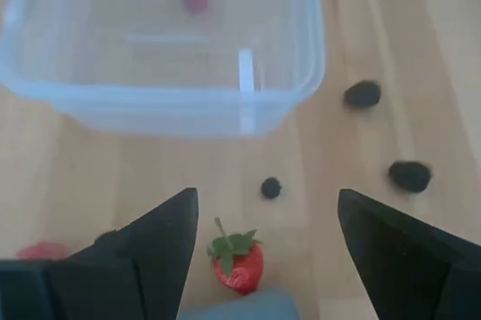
Q1. How far must the end effector move forward until its tips are level with the small dark berry located at column 410, row 174? Report lengths in centimetres. Return JSON.
A1. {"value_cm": 9.4}

Q2. From where this photo was taken, how far away is the strawberry located at column 233, row 250? Report lengths in centimetres. Return JSON.
A2. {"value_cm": 17.7}

Q3. To center the gripper on the small dark berry located at column 410, row 174, go left or right? Return JSON.
A3. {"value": "right"}

Q4. what sideways move puts the gripper in line with the strawberry located at column 233, row 250? Report lengths in centimetres. Return JSON. Count right as positive.
A4. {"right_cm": -1.3}

Q5. What is the vertical displacement of the strawberry located at column 233, row 250 from the gripper axis in the end effector's frame? Report lengths in centimetres. Return JSON. Use signs: + is down.
A5. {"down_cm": 5.8}

